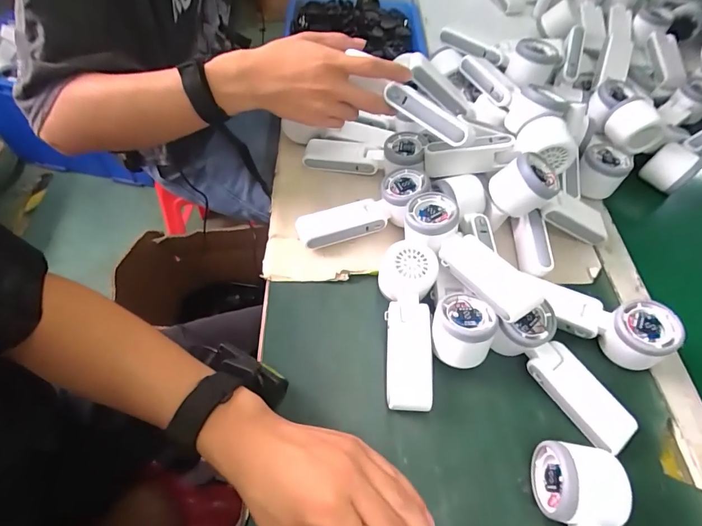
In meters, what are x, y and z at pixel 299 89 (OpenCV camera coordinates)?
(-0.053, -0.180, 0.408)

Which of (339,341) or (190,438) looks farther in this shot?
(339,341)

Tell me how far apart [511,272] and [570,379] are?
0.386 feet

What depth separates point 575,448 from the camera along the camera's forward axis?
33.2cm

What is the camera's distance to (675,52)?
68.5 centimetres

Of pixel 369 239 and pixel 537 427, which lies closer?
pixel 537 427

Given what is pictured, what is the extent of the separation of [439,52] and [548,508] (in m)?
0.590

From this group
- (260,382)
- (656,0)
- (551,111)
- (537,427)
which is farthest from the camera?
(656,0)

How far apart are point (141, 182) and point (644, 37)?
1633 mm

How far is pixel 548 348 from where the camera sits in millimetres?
390

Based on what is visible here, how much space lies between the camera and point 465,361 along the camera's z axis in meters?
0.379

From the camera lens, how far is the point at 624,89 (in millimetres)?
577

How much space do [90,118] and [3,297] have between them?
0.845 ft

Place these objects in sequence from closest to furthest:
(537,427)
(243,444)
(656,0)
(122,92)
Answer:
(243,444) → (537,427) → (122,92) → (656,0)

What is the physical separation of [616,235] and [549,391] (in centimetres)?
26.3

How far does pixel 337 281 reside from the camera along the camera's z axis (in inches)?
17.81

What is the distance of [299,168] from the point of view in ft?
1.845

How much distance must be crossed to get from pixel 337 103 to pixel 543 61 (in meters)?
0.327

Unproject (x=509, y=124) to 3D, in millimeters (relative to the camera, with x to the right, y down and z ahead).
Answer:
(209, -182, 517)

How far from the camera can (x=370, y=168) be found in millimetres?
531

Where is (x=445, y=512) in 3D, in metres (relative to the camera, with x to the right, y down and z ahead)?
(0.081, 0.215, 0.338)

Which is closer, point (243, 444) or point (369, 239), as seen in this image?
point (243, 444)

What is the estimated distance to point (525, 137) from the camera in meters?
0.479
